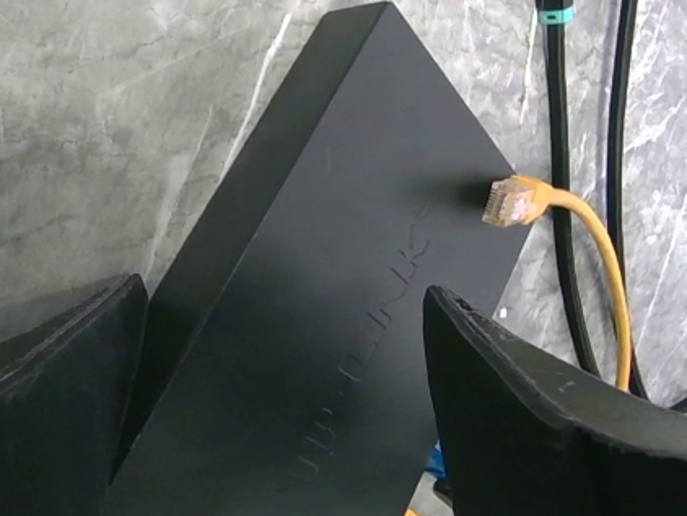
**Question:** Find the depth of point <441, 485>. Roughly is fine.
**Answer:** 25 centimeters.

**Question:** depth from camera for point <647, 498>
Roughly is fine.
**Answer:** 5 centimeters.

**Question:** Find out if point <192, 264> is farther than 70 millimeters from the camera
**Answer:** Yep.

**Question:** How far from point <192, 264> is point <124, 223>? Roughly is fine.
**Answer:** 2 centimeters.

